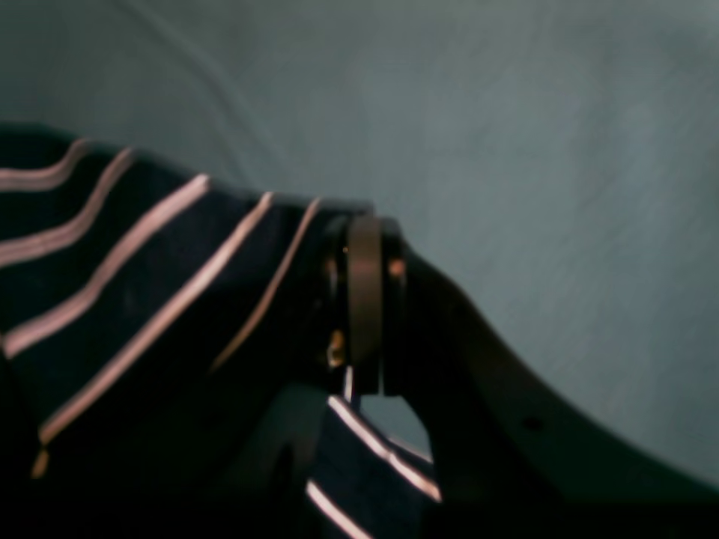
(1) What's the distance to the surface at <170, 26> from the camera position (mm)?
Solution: 188 millimetres
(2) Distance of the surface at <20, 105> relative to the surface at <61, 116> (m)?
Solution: 0.019 metres
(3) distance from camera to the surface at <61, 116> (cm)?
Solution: 18.6 centimetres
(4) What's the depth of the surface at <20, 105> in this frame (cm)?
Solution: 18.6 centimetres
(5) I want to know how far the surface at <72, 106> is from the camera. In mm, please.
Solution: 186 millimetres
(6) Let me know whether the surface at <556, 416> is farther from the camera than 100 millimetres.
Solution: no
